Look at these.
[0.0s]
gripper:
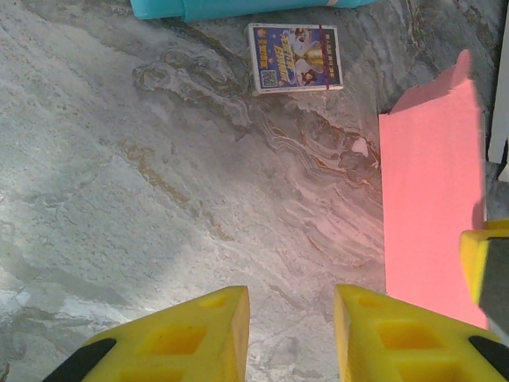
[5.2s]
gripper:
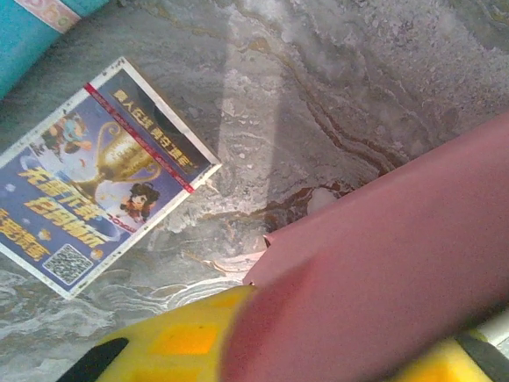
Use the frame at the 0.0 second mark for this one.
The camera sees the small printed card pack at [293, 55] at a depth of 12.2 inches.
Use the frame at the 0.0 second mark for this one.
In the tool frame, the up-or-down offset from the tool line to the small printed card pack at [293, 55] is 1.4 inches up.
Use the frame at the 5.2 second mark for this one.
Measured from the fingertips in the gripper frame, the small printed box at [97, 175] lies 3.1 inches to the left, 0.4 inches up and 2.2 inches forward.
